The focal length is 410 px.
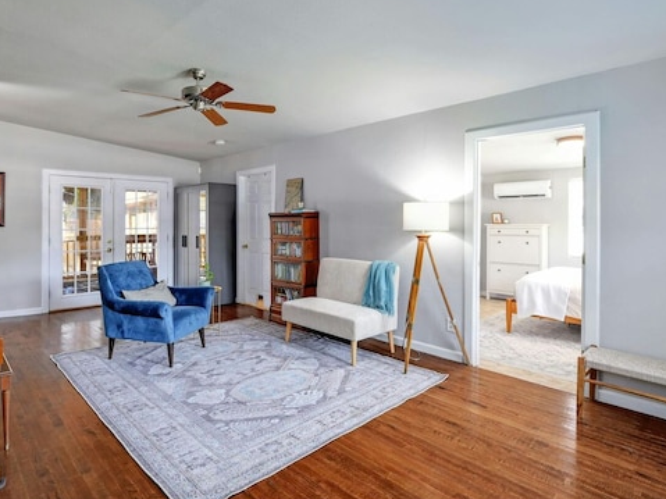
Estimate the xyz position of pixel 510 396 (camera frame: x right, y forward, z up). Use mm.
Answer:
(1322, 3300, -1104)

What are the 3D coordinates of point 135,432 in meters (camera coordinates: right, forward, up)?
(-1.24, 2.49, -1.14)

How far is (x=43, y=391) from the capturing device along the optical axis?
3020 millimetres

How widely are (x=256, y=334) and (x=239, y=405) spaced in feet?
5.92

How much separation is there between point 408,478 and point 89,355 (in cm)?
317

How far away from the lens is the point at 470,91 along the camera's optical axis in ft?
11.6

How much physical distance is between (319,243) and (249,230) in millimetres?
1622

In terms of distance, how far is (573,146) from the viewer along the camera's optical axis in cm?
511

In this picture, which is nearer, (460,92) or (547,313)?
(460,92)

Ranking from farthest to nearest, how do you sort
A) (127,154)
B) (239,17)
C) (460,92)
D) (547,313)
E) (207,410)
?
(127,154) → (547,313) → (460,92) → (207,410) → (239,17)

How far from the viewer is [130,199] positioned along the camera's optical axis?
6325 millimetres

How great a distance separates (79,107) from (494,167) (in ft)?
20.2

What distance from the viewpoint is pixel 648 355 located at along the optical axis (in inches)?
121

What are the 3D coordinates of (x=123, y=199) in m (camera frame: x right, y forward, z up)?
(-3.40, 6.23, 0.81)

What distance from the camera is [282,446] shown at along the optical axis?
244cm

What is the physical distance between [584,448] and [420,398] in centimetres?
101

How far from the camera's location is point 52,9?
87.7 inches

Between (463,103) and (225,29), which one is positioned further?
(463,103)

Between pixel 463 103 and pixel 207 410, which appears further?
pixel 463 103

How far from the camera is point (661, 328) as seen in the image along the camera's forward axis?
304 centimetres

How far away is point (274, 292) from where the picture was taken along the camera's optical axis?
5.37 m

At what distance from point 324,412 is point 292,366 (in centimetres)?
87

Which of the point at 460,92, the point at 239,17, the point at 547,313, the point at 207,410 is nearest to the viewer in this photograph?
the point at 239,17
